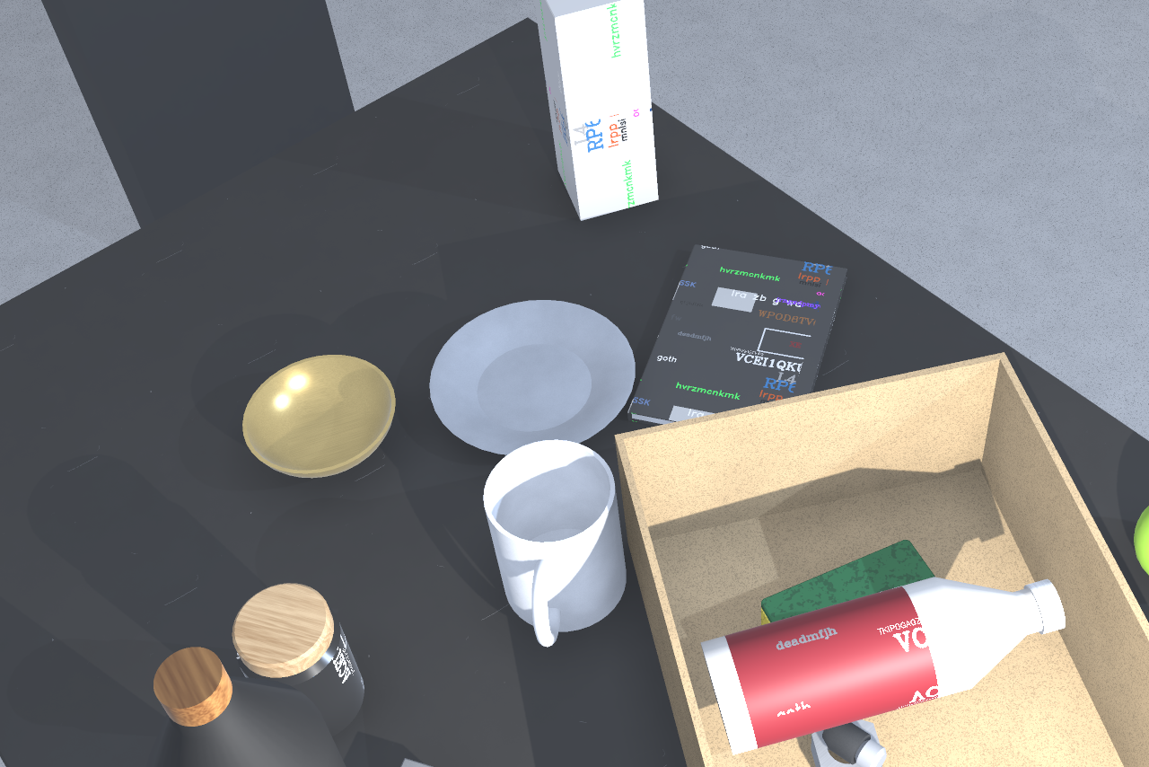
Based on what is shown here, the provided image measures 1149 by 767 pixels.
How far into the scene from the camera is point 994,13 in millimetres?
2928

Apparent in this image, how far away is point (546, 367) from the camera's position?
114.3 cm

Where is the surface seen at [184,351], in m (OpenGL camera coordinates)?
(-0.319, 0.026, -1.200)

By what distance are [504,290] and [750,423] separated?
326mm

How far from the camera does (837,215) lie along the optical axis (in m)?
2.592

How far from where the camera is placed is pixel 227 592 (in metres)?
1.038

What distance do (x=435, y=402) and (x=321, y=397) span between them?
0.315 ft

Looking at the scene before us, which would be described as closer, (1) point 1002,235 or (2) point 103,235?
(1) point 1002,235

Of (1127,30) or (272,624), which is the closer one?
(272,624)

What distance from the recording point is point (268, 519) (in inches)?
42.41

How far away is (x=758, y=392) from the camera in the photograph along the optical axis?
109.8cm

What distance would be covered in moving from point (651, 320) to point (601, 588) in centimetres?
27.8

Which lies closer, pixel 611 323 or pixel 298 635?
pixel 298 635

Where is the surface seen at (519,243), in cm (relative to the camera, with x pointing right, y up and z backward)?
(-4.7, 11.8, -124.4)

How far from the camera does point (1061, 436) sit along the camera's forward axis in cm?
105.6

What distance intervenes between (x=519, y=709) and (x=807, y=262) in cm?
44.4

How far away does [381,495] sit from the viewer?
108.2 cm
